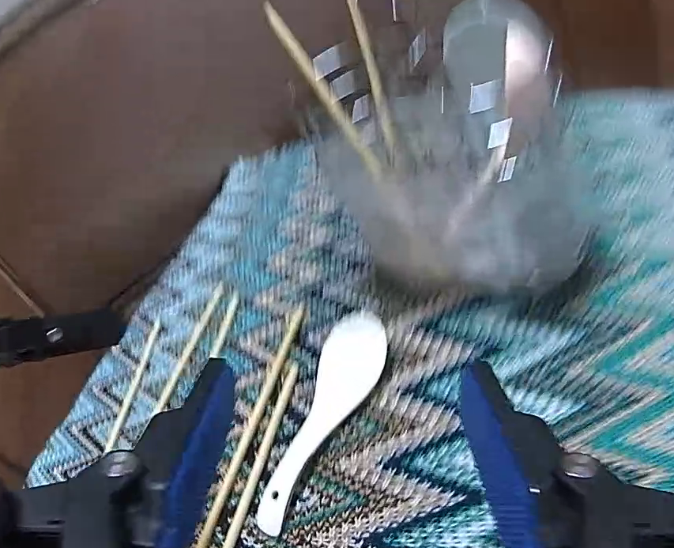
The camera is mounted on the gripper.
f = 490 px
How much distance separates the camera from the spot at x=69, y=500, in millimeters?
65mm
So how far away from us is the spot at x=236, y=294 in this picture, in millimeters?
383mm
Which object lies further away from the lens, the spot at x=178, y=542 or the spot at x=449, y=182?
the spot at x=449, y=182
The spot at x=186, y=372 is how far from the camera, in millimeters?
346mm
Could you estimate how far the spot at x=634, y=206 is from the camera, in millimeters?
264mm
How far is the spot at x=449, y=182 away from the spot at x=69, y=500, in millimeters?
202mm
Tell me the distance from the viewpoint to the spot at x=348, y=497. Report lengths in millimeters.
227mm
